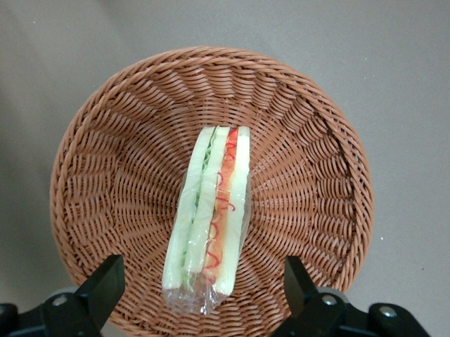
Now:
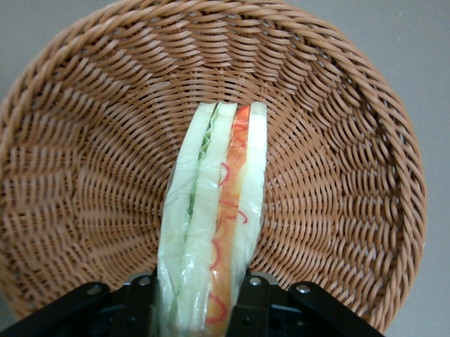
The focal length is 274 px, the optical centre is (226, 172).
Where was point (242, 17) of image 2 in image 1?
[242, 68]
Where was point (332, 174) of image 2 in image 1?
[309, 180]
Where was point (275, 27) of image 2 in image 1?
[266, 76]
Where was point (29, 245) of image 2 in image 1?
[81, 227]
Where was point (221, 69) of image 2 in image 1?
[227, 99]
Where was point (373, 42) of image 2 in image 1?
[344, 80]
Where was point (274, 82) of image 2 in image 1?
[267, 109]
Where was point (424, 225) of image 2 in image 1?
[371, 221]
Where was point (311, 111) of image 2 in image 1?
[294, 133]
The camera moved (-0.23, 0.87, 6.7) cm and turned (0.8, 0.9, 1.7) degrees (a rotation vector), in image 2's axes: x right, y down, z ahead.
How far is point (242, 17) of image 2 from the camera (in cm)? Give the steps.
In image 1: (242, 68)
Lens distortion: small
Without the rotation = (242, 68) rotated by (-0.8, -0.9, -1.7) degrees = (235, 72)
Disparity in y = 72 - 17 = 55 px
Pixels from centre = 72 - 172 = -100 px
Depth = (focal length × move down - pixels from centre × move ahead) / disparity = (274 × 0.87 - (-100) × 6.7) / 55 = (238.38 - (-670)) / 55 = 908.38 / 55 = 16.5 cm
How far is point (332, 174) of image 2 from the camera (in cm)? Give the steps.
In image 1: (309, 180)
Lens distortion: small
Without the rotation = (309, 180) rotated by (-0.8, -0.9, -1.7) degrees = (305, 181)
Disparity in x = 305 - 332 = -27 px
Pixels from centre = 305 - 226 = 79 px
Depth = (focal length × move right - pixels from centre × move ahead) / disparity = (274 × (-0.23) - 79 × 6.7) / (-27) = (-63.02 - 529.3) / (-27) = -592.32 / (-27) = 21.9 cm
